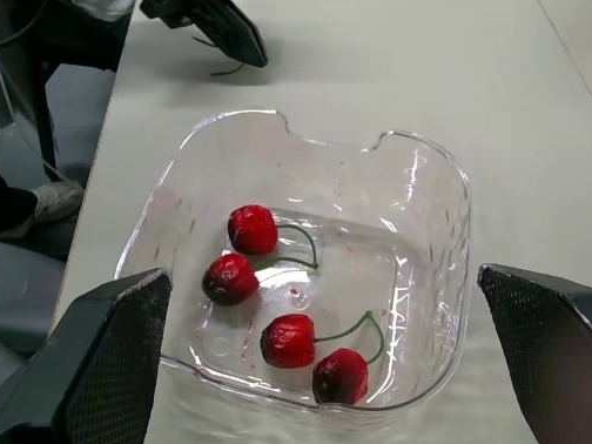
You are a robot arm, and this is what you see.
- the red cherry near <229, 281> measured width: 2.9 cm
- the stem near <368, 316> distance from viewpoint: 26.5 cm
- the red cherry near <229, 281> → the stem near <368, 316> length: 8.2 cm
